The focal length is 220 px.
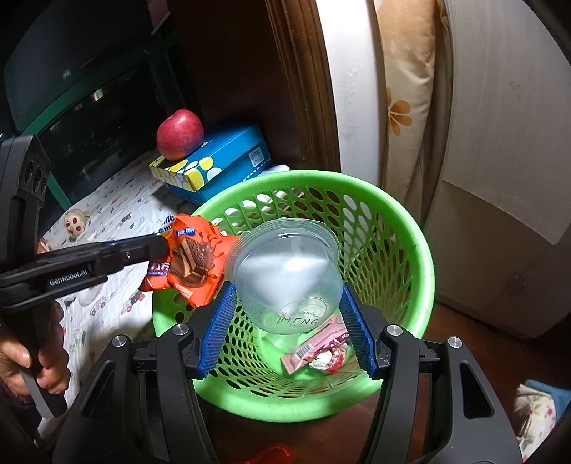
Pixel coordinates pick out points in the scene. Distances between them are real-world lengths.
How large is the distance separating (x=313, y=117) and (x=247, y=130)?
111mm

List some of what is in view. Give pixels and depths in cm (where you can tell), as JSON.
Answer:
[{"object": "clear cup", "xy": [286, 275]}, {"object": "green basket", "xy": [410, 246], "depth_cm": 18.0}]

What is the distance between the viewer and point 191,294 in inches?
5.27

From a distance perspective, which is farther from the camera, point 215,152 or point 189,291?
point 215,152

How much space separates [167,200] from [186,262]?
35.1cm

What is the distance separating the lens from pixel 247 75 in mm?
288

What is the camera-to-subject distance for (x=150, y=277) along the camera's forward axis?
156 mm

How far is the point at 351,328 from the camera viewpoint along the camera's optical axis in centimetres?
9.1

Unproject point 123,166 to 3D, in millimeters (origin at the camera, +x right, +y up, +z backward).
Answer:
(-683, 265, -704)

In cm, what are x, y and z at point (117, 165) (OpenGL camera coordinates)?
(-70.0, 27.0, -68.1)

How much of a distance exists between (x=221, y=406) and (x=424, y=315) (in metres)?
0.16

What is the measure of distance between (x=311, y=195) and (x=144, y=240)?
206 mm

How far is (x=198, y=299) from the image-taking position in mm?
131

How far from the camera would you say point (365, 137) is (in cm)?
51.4

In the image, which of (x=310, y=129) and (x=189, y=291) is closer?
(x=189, y=291)

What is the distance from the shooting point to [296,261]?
0.10m

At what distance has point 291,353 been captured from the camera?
31.5cm

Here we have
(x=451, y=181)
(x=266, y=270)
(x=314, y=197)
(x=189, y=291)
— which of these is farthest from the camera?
(x=451, y=181)
